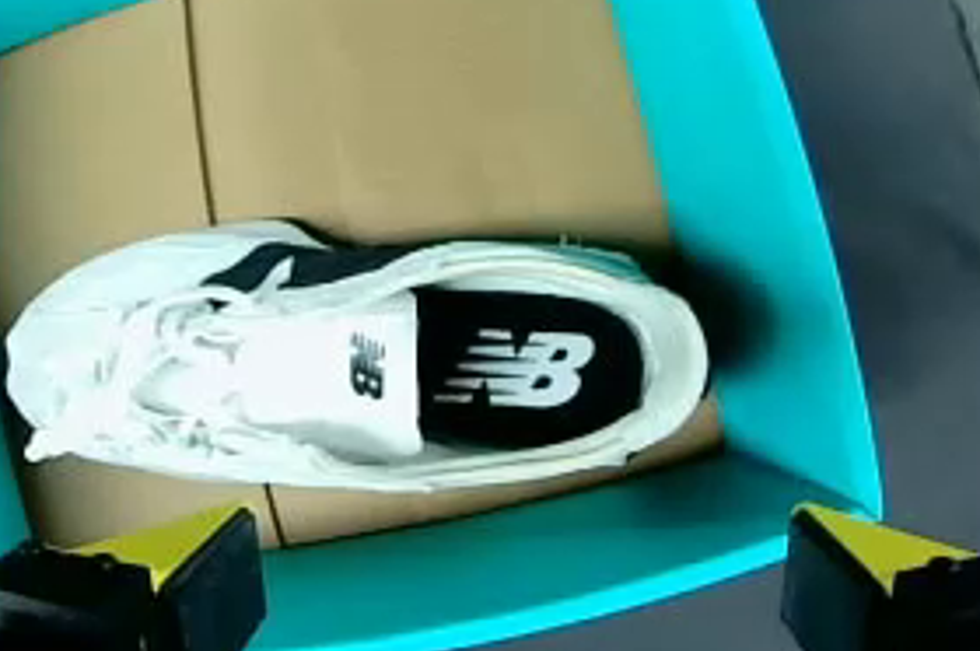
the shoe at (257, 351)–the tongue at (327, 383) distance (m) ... 0.027
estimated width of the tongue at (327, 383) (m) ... 0.044
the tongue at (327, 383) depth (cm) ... 22.9
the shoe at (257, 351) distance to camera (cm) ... 23.2
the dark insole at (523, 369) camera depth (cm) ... 27.9
